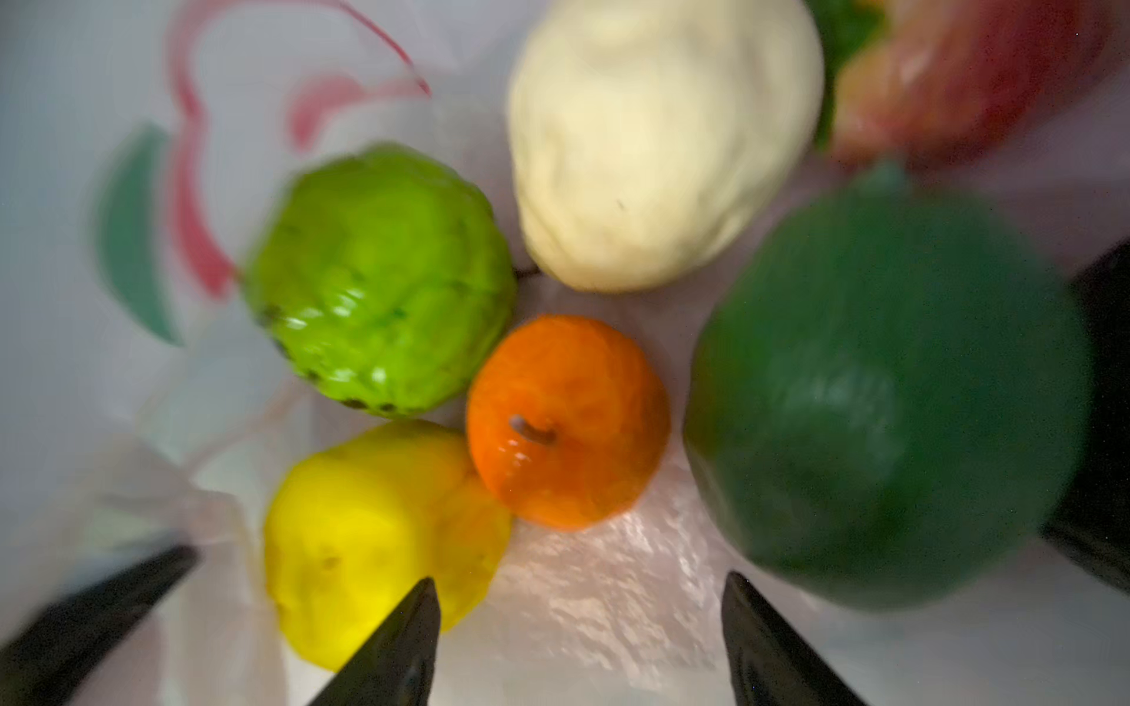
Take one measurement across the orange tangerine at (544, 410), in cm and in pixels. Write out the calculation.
Actual size ≈ 5.3 cm
Edges: (480, 371), (653, 476)
Apparent size = √((653 - 480)² + (476 - 371)²) = 202 px
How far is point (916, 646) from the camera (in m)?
0.12
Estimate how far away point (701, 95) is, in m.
0.07
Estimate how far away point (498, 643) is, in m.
0.16
